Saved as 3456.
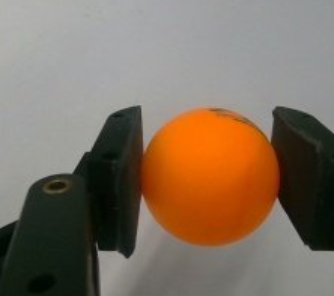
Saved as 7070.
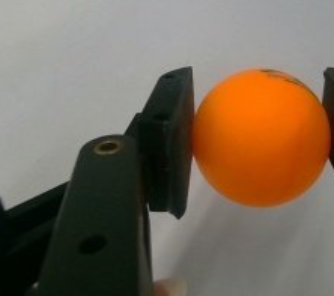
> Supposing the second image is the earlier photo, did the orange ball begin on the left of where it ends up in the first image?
No
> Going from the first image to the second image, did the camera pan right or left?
Left
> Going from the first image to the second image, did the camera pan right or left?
Left
